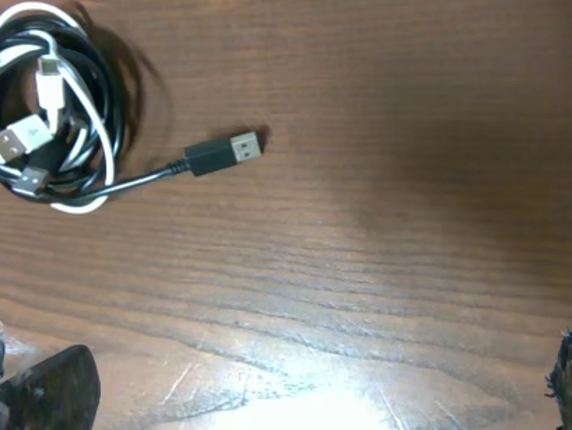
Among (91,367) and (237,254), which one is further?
(237,254)

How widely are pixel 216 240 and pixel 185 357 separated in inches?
2.29

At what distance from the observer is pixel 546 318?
0.572ft

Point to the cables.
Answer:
(32,111)

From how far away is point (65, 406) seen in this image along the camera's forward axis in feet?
0.274

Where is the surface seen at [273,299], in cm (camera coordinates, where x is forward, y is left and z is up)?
(20.8, 0.5, -3.9)

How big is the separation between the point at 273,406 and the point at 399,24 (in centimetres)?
18.2

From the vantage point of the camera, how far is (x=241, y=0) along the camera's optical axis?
228 mm

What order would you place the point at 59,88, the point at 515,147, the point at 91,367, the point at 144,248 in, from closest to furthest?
the point at 91,367
the point at 515,147
the point at 59,88
the point at 144,248

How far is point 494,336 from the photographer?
0.589 feet

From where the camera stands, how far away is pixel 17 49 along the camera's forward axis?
23.7 centimetres

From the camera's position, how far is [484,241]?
18.4 cm

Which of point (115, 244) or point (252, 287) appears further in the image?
point (115, 244)

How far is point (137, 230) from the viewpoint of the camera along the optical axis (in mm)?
232

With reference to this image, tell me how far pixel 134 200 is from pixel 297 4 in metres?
0.125

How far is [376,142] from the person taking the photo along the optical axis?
0.661ft

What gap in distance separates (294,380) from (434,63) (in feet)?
0.505

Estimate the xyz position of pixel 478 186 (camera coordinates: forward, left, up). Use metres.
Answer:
(0.187, -0.082, 0.012)

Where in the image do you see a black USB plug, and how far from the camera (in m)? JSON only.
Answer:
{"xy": [223, 154], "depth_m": 0.214}
